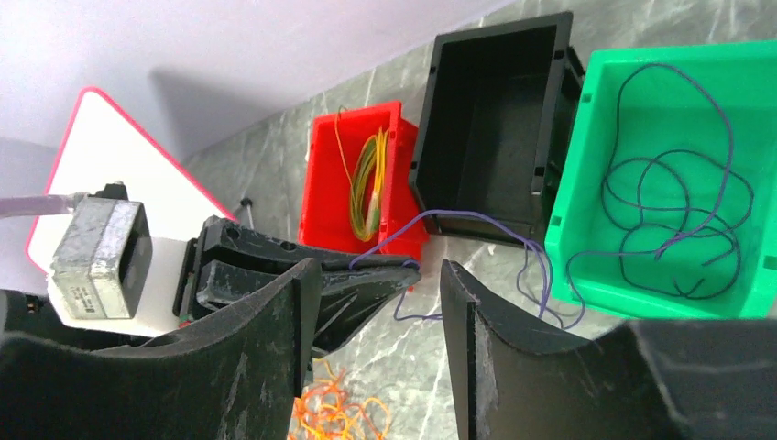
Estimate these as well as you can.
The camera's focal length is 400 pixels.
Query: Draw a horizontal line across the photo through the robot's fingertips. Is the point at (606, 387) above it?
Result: no
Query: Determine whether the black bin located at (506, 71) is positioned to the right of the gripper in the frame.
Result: yes
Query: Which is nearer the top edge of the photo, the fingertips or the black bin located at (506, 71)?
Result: the black bin located at (506, 71)
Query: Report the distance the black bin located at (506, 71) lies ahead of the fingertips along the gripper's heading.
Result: approximately 27.5 cm
